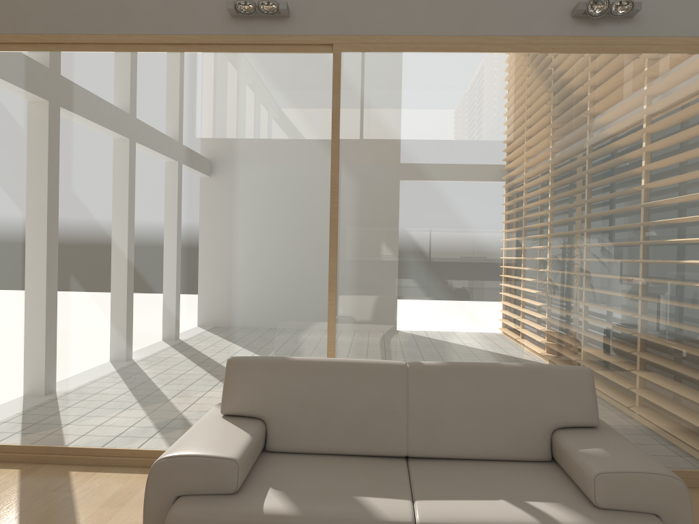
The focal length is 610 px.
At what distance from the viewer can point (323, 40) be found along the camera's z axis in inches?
146

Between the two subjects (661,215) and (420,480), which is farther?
(661,215)

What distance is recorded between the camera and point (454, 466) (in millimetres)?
2693

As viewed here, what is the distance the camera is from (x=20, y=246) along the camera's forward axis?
3840 mm

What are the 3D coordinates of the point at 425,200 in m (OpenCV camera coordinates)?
(0.46, -0.38, 3.69)

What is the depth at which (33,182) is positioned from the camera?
383 centimetres

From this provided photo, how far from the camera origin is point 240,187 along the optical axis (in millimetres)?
3770

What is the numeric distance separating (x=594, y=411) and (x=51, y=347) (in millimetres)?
3201

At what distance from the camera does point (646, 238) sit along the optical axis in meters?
3.64

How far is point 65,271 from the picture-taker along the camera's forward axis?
3.83 meters

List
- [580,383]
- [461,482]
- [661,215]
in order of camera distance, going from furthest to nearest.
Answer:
[661,215] > [580,383] > [461,482]

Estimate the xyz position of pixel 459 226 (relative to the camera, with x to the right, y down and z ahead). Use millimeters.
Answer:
(671, -218, 3687)

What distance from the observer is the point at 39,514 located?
3.09 meters

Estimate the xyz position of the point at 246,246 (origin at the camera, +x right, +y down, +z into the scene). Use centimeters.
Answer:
(-64, -10, 377)

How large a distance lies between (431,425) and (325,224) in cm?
147

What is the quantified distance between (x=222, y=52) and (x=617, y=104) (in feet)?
7.98

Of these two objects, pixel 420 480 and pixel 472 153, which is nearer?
pixel 420 480

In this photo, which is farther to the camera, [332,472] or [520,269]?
[520,269]

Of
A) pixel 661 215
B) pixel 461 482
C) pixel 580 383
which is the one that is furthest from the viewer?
pixel 661 215

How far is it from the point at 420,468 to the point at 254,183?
199 cm

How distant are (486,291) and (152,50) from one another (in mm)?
2553

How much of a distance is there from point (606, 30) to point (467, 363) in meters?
2.23

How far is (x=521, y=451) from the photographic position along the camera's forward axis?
108 inches
